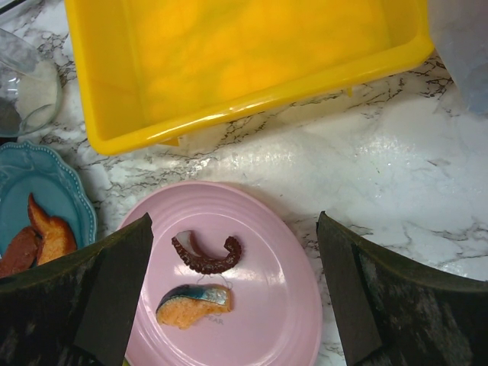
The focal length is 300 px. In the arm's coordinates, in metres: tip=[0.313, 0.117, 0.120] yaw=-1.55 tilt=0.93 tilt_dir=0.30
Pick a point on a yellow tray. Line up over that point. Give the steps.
Yellow tray: at (168, 68)
Going straight down, the gripper lands at: (275, 211)
Offset right in the picture ≈ -0.104 m
Offset up in the picture ≈ 0.130 m
Picture right, in the arm's axes = (cos(yaw), sin(yaw)) = (cos(-1.55), sin(-1.55)) = (0.021, -1.000)
Picture up, in the arm's axes = (-sin(yaw), cos(yaw)) = (1.000, 0.021)
Move = offset right × picture right + offset up × picture up = -0.104 × (0.021, -1.000) + 0.130 × (1.000, 0.021) = (0.128, 0.107) m
Target = tip + move = (0.313, 0.117) + (0.128, 0.107) = (0.441, 0.224) m
Distance to move = √(0.128² + 0.107²) = 0.167 m
Already lined up (within 0.02 m)? 0.167 ≥ 0.02, so no
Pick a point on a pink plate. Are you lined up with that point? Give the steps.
Pink plate: at (271, 327)
Going straight down, the gripper lands at: (275, 211)
Offset right in the picture ≈ -0.010 m
Offset up in the picture ≈ -0.100 m
Picture right, in the arm's axes = (cos(yaw), sin(yaw)) = (cos(-1.55), sin(-1.55)) = (0.021, -1.000)
Picture up, in the arm's axes = (-sin(yaw), cos(yaw)) = (1.000, 0.021)
Move = offset right × picture right + offset up × picture up = -0.010 × (0.021, -1.000) + (-0.100) × (1.000, 0.021) = (-0.100, 0.008) m
Target = tip + move = (0.313, 0.117) + (-0.100, 0.008) = (0.213, 0.125) m
Distance to move = √((-0.100)² + 0.008²) = 0.100 m
Lined up (within 0.02 m)? 0.100 ≥ 0.02, so no
